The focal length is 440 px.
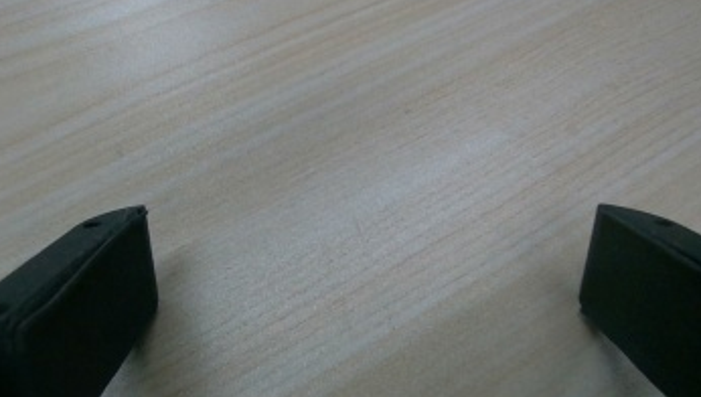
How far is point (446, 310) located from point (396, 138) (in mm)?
45

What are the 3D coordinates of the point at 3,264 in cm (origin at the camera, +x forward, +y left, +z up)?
(9.8, 8.0, -1.5)

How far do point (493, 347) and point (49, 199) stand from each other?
11.0cm

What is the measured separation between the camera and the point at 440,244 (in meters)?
0.106

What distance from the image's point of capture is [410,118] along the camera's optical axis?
119 millimetres

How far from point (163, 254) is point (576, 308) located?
0.095 meters

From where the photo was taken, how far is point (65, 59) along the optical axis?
0.398 feet

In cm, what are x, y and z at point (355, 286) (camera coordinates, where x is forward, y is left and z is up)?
(10.0, -0.1, -2.0)

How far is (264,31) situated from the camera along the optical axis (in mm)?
129

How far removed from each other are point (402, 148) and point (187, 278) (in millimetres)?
62

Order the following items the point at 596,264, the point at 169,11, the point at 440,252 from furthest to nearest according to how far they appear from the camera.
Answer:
the point at 169,11, the point at 440,252, the point at 596,264

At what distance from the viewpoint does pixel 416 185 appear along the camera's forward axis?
111 mm

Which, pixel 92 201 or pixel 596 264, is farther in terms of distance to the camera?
pixel 92 201

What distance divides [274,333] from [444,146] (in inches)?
2.48

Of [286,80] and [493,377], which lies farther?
[286,80]

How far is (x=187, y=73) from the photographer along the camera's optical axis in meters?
0.121

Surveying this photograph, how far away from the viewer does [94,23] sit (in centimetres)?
12.7

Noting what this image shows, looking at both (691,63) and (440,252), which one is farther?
(691,63)

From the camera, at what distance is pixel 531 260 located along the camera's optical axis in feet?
0.345

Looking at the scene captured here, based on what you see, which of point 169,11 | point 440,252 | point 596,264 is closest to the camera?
point 596,264

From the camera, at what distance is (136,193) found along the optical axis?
106 mm

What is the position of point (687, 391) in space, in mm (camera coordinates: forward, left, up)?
(69, -51, -29)

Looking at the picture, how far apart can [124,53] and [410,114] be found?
8.4cm
